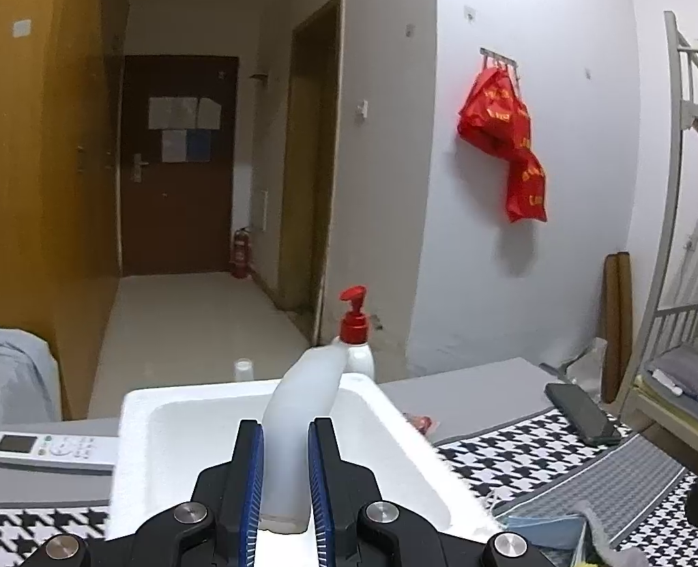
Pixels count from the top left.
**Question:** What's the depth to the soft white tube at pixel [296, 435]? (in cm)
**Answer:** 12.6

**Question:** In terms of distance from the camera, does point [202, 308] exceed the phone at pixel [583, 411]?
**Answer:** yes

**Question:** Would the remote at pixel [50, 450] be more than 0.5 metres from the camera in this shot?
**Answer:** no

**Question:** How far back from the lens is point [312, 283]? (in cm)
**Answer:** 282.6

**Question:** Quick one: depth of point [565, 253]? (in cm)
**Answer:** 188.8

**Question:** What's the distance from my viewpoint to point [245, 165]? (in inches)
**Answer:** 145.4

